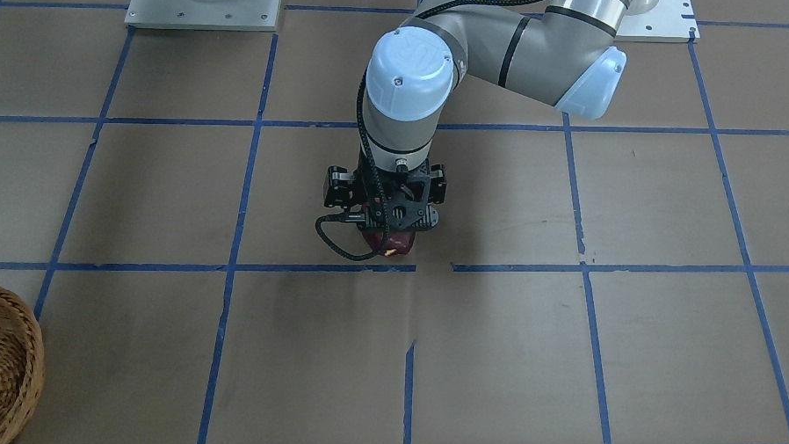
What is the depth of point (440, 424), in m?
0.750
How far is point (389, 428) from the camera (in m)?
0.745
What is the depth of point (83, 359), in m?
0.771
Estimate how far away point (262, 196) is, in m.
0.898
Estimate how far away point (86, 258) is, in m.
0.835
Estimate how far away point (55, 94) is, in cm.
96.6
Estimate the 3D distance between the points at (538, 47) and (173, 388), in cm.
60.5
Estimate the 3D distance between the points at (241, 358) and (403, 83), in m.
0.459
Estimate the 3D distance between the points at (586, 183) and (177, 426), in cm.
63.9
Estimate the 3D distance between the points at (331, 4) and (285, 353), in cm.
61.4
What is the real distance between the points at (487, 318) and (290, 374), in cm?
26.2
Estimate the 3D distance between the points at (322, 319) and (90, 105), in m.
0.520
